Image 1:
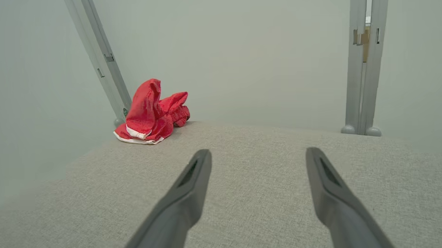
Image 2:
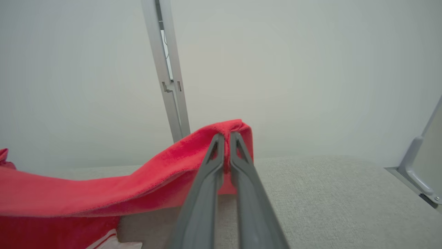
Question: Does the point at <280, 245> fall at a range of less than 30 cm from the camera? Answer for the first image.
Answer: yep

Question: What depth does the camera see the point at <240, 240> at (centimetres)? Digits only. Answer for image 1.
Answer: 23.6

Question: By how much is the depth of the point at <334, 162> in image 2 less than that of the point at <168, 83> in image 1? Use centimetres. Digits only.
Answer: 59.9

